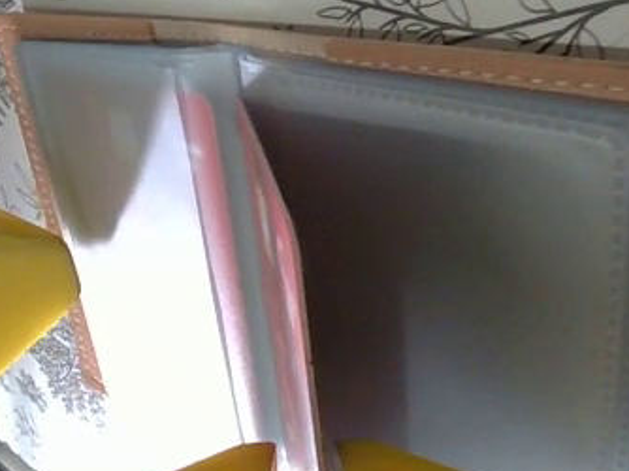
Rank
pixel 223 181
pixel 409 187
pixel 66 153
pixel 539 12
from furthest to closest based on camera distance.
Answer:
pixel 66 153
pixel 223 181
pixel 409 187
pixel 539 12

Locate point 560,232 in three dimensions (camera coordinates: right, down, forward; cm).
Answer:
(3.1, 0.0, 9.3)

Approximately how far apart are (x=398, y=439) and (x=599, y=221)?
0.202 ft

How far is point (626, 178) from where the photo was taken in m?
0.085

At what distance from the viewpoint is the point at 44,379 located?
0.261m

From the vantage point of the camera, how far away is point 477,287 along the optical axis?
0.106 m

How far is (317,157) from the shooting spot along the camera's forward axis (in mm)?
117

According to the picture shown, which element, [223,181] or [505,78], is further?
[223,181]

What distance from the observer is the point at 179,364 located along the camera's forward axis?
0.180m

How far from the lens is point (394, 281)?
116 millimetres

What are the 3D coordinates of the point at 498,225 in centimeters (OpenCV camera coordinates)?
(2.4, -0.1, 9.9)

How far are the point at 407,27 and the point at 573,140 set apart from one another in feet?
0.090

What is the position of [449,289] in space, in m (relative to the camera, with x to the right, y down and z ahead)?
(0.020, 0.008, 0.109)

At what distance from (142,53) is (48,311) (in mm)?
60

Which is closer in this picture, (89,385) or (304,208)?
(304,208)

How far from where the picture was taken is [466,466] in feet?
0.405

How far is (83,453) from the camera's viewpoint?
0.867 feet

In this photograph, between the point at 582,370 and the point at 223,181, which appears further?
the point at 223,181

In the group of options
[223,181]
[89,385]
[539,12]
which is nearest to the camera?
[539,12]

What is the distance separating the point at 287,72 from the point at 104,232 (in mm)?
80

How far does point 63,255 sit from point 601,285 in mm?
111

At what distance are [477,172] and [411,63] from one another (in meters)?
0.017

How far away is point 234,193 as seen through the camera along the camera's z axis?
13.5 centimetres
